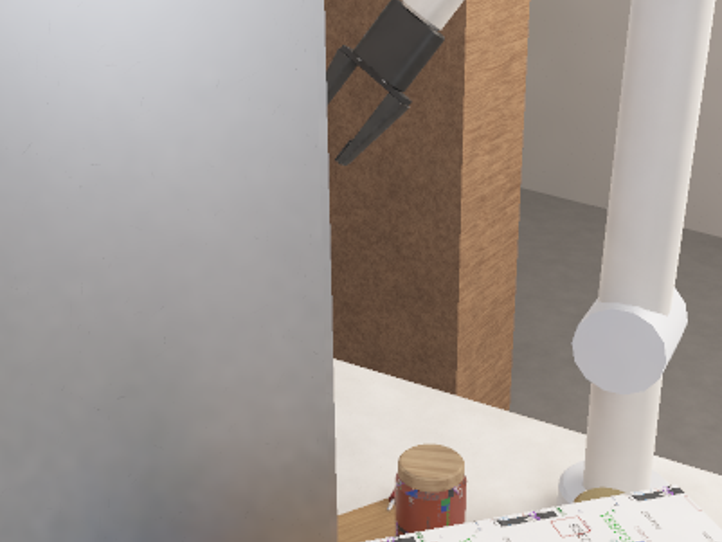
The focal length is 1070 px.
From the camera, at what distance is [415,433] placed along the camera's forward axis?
1189 millimetres

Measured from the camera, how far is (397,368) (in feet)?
7.89

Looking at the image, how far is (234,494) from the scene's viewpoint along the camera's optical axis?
2.587ft

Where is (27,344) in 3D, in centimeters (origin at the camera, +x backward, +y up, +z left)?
(-66.8, -4.7, 21.0)

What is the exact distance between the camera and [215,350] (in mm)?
738

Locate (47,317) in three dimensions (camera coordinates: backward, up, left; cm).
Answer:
(-66.8, -3.0, 19.7)

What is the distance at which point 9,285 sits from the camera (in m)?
0.65

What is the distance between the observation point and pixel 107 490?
2.403ft

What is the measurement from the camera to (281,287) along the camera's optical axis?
29.46 inches

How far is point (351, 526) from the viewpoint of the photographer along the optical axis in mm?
1031

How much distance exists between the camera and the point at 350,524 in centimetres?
103.3
